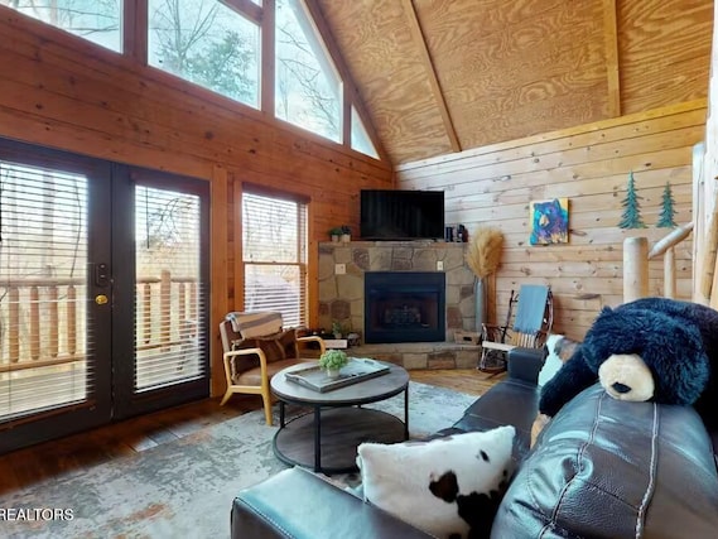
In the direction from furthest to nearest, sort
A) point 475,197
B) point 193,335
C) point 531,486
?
point 475,197, point 193,335, point 531,486

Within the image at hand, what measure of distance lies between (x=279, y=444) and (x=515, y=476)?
77.8 inches

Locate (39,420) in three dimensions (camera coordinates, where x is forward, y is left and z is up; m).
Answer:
(2.54, 2.11, -1.00)

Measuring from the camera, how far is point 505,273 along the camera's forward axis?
4530mm

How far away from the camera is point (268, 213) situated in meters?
4.01

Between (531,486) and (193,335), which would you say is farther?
(193,335)

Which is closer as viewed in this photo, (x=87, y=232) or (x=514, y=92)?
(x=87, y=232)

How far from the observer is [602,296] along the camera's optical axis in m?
3.84

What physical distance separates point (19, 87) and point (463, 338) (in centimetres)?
453

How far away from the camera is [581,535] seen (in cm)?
51

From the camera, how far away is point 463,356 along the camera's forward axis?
439 cm

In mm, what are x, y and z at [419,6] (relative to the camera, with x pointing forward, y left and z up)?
(3860, -614, 2653)

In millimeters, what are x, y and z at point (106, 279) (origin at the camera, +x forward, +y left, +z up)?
(2836, 1865, -75)

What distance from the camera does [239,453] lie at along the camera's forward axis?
7.85 ft

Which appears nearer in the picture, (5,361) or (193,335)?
(5,361)

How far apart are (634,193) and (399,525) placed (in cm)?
405

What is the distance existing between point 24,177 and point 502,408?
325 centimetres

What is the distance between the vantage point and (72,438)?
2.63 metres

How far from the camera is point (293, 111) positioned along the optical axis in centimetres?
427

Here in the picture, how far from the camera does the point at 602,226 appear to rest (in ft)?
12.6

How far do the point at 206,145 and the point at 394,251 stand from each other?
7.71 ft

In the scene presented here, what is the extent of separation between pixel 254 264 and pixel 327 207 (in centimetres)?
119

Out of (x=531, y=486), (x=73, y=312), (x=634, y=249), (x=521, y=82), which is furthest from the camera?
(x=521, y=82)
